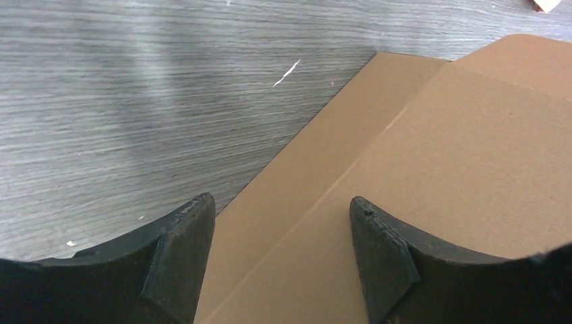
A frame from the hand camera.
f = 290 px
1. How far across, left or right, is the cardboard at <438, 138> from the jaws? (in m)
About 0.074 m right.
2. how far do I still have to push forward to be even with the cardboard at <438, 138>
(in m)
Roughly 0.014 m.
